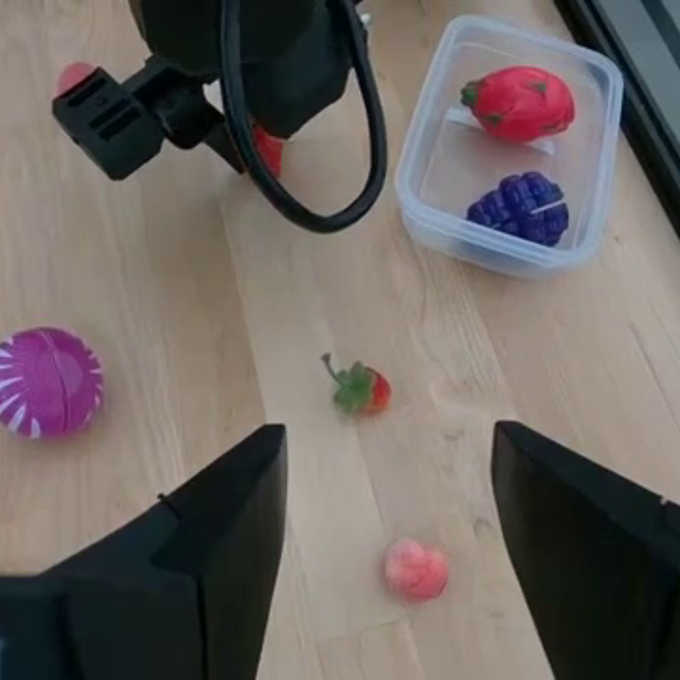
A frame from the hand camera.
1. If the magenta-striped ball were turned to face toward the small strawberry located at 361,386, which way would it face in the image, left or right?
right
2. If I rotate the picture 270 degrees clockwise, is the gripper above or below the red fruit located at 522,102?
below
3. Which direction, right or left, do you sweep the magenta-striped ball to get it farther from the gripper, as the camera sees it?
left
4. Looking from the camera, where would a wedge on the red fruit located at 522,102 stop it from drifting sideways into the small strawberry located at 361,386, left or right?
left
